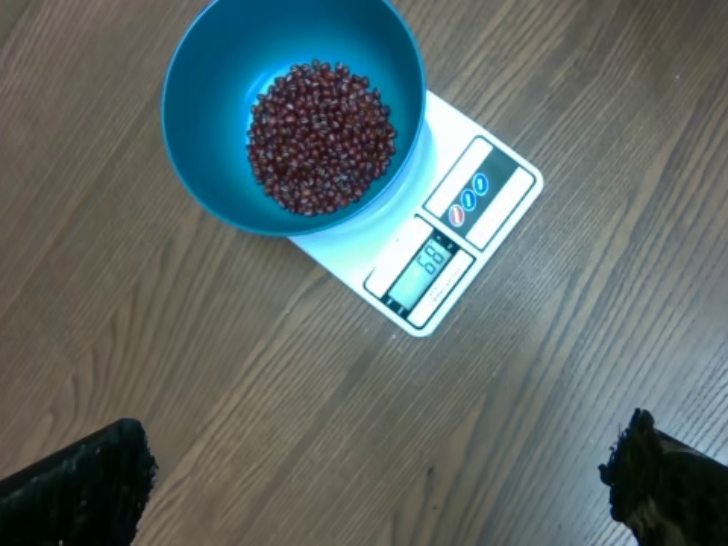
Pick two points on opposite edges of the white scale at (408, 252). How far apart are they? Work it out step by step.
Physical span ≈ 15.1 cm
Edge pixels: (357, 292), (484, 129)
Span in pixels = √((484 − 357)² + (292 − 129)²) = 207 px
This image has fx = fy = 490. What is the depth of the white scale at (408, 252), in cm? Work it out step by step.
Depth = focal length × physical span / span in pixels = 490 × 15.1 / 207 = 35.7 cm
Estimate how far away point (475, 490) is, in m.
0.364
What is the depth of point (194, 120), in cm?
32.7
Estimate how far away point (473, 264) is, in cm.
36.1
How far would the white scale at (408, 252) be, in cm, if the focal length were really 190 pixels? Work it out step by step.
Depth = focal length × physical span / span in pixels = 190 × 15.1 / 207 = 13.9 cm
